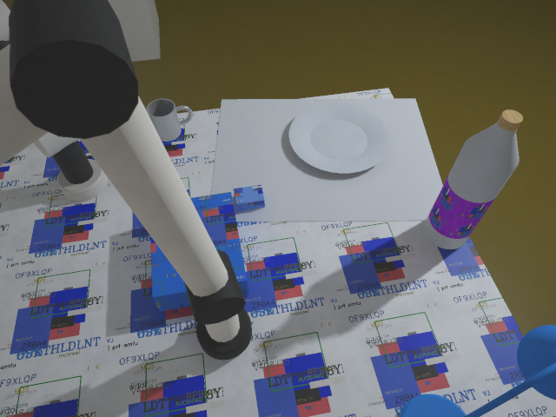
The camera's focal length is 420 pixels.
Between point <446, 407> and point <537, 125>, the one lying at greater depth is point <537, 125>.
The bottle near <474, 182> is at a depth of 0.693 m.
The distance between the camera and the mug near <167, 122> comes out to 0.989 m.
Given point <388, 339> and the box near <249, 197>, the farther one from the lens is the box near <249, 197>.
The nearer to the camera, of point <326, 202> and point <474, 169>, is point <474, 169>.
